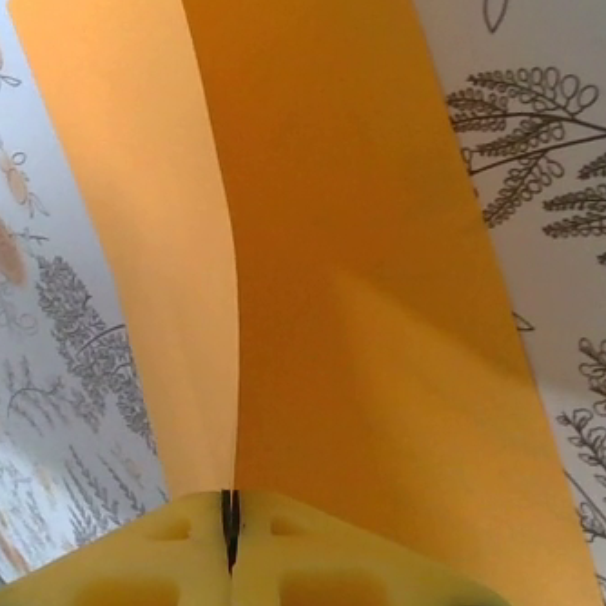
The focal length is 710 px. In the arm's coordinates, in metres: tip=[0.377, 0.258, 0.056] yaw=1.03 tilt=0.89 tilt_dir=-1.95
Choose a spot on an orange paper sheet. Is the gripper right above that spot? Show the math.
Orange paper sheet: at (218, 22)
Where the gripper would land: (423, 386)
Offset right in the image: about -0.047 m
Offset up in the image: about 0.050 m
Image right, in the arm's axes = (cos(yaw), sin(yaw)) = (cos(1.03), sin(1.03)) = (0.515, 0.857)
Image up, in the arm's axes = (-sin(yaw), cos(yaw)) = (-0.857, 0.515)
Move = offset right * image right + offset up * image up = -0.047 * (0.515, 0.857) + 0.050 * (-0.857, 0.515) = (-0.067, -0.015) m
Target = tip + move = (0.377, 0.258) + (-0.067, -0.015) = (0.310, 0.243) m
Length of the move = sqrt((-0.067)^2 + (-0.015)^2) = 0.069 m
Lined up (within 0.02 m)? 0.069 >= 0.02, so no
